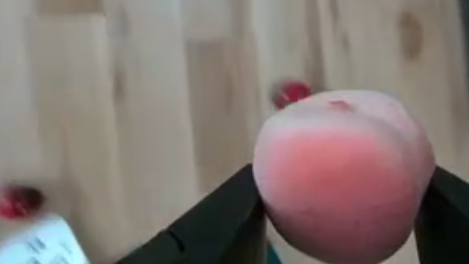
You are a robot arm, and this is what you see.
<question>Relative to the tag, tell me if the pink fruit at (342, 146) is right or left in the image.</question>
<answer>right</answer>
<question>Depth check: is the tag closer to or farther from the camera than the pink fruit at (342, 146) is? Answer closer or farther.</question>
<answer>farther</answer>
<question>In this photo, which way must the tag travel vertically to reach the pink fruit at (342, 146): up or down?</question>
<answer>up</answer>
<question>With the gripper fingers opening to 1 centimeter, is the pink fruit at (342, 146) narrow enough to fit between them? True or false?</question>
<answer>false</answer>
